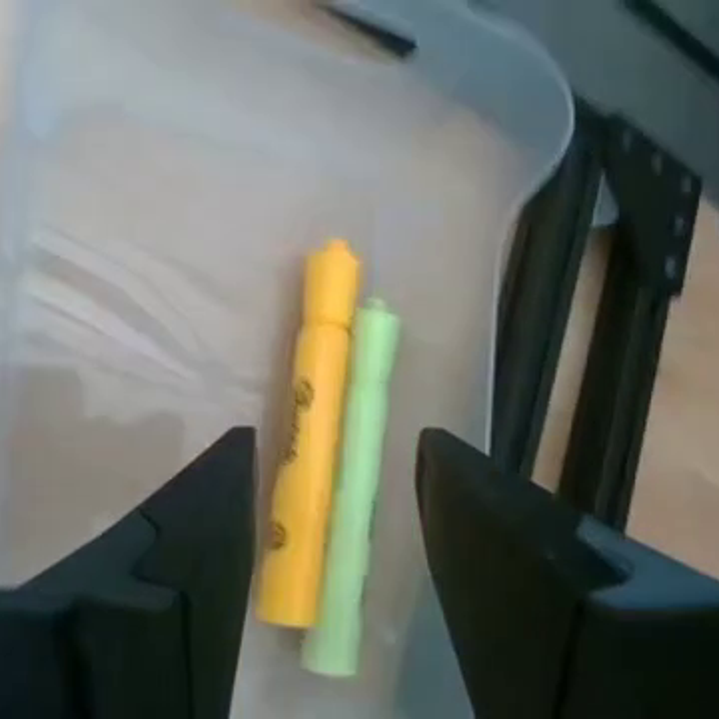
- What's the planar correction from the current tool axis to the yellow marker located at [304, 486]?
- Left: 0.3 cm and down: 5.1 cm
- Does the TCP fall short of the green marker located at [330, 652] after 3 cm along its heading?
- Yes
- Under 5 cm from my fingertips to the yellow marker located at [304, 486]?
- No
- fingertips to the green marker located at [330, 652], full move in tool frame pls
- Right: 0.5 cm, down: 9.9 cm and forward: 6.0 cm
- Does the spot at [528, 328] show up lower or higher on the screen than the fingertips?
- Higher
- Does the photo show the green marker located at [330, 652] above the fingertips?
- No
